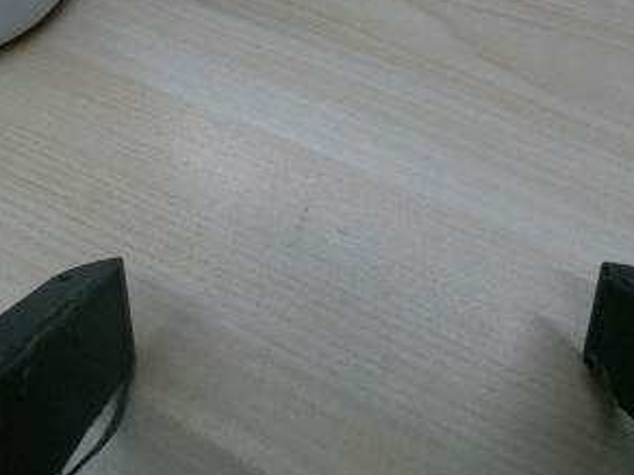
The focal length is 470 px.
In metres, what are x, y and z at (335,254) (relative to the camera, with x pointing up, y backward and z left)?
(-0.004, -0.108, -0.004)

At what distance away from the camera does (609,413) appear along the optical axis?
0.09 metres

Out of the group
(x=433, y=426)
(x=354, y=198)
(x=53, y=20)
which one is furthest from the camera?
(x=53, y=20)

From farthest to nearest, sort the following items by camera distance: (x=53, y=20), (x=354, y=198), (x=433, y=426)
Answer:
1. (x=53, y=20)
2. (x=354, y=198)
3. (x=433, y=426)

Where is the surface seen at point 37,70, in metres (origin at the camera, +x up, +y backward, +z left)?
(0.047, -0.134, 0.079)

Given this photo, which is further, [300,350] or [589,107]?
[589,107]

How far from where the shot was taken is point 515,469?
0.288 feet

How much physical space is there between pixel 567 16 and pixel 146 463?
16.6 centimetres

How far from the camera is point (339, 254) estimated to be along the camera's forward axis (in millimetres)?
108

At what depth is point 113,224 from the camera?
0.11m

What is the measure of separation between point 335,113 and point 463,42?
4.7 cm

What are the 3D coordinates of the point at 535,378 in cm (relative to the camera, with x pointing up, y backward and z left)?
(-2.9, -9.5, -4.4)

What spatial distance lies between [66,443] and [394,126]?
0.10 metres

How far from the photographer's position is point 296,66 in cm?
13.5

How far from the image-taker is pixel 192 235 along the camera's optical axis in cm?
11.0

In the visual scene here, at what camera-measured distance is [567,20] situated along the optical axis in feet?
0.47

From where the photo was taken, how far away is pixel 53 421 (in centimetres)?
6.1

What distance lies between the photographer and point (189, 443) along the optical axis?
0.09 meters

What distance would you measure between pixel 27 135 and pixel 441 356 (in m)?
0.12

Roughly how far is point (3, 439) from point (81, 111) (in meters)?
0.10

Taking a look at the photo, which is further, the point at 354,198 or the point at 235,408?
the point at 354,198

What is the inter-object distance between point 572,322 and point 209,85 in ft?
0.35
